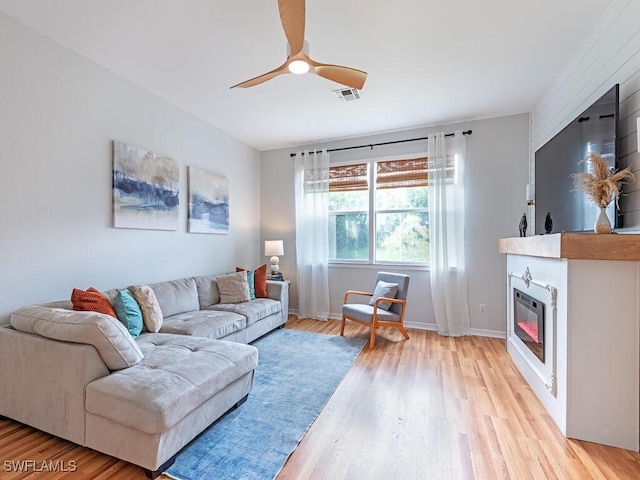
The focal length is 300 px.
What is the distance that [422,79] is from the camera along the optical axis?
2.94 meters

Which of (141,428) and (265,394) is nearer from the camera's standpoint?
(141,428)

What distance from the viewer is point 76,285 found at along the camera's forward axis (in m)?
2.58

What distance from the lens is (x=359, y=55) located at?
8.38 ft

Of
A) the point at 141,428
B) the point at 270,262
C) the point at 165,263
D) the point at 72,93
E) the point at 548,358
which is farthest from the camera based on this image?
the point at 270,262

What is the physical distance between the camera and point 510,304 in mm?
3123

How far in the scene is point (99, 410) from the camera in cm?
159

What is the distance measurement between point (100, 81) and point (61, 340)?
7.63ft

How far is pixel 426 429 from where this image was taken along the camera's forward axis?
193 cm

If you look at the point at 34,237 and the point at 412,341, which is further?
the point at 412,341

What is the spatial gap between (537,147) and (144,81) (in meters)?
4.37

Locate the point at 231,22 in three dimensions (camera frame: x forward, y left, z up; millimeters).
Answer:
(2148, 638, 1568)

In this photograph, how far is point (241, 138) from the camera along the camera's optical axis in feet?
15.4

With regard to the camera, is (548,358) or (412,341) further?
(412,341)

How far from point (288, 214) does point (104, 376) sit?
362 cm

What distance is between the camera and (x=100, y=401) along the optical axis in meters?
1.58

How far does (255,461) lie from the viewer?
163 cm

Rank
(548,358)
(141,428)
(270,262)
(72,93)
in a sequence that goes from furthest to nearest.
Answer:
(270,262)
(72,93)
(548,358)
(141,428)

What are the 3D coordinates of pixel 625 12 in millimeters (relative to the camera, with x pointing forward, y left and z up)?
(1907, -1955, 1456)

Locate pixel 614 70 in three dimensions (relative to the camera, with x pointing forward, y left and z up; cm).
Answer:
(205, -202, 117)

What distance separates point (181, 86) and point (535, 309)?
388cm

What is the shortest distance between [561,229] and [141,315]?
3.59m

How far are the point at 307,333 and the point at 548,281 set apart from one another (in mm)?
2689
